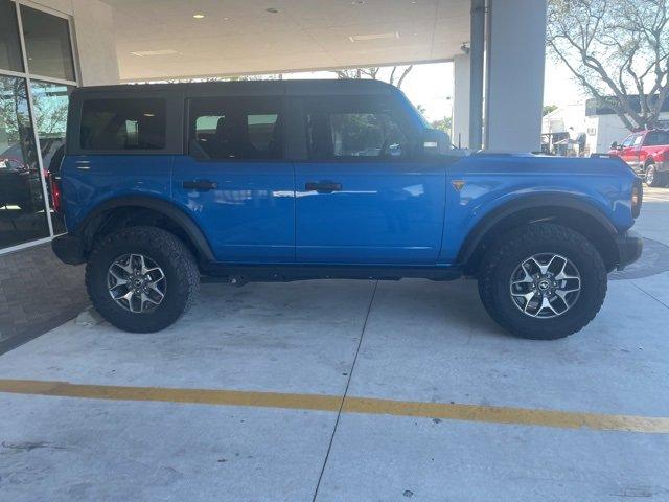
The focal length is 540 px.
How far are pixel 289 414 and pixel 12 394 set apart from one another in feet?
5.95

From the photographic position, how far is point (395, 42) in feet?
46.4

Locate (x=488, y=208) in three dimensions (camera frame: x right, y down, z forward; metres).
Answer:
(1.16, -0.32, 4.07)

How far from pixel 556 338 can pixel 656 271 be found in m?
2.86

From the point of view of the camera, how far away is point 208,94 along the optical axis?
4348 mm

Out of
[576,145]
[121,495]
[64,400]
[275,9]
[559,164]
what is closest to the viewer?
[121,495]

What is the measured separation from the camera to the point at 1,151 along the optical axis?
25.3ft

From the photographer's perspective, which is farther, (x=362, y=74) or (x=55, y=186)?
(x=362, y=74)

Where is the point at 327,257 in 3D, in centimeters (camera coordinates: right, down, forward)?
(-5, 5, 433)

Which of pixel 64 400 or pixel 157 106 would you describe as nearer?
pixel 64 400

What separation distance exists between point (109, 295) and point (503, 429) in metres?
3.21

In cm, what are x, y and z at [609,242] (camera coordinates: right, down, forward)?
(209, -7, 410)

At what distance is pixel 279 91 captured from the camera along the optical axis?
169 inches

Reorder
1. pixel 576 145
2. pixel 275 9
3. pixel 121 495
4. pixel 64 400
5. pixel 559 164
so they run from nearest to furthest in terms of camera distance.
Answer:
pixel 121 495, pixel 64 400, pixel 559 164, pixel 275 9, pixel 576 145

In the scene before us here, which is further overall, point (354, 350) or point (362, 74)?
point (362, 74)

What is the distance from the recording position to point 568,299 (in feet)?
13.4

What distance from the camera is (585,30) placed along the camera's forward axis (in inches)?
973

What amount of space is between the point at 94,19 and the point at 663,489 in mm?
10117

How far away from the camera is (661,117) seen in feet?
106

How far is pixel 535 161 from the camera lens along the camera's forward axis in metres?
4.06

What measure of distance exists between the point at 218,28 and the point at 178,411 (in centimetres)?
1001

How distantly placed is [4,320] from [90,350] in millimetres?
1292

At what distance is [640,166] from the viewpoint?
57.2 feet
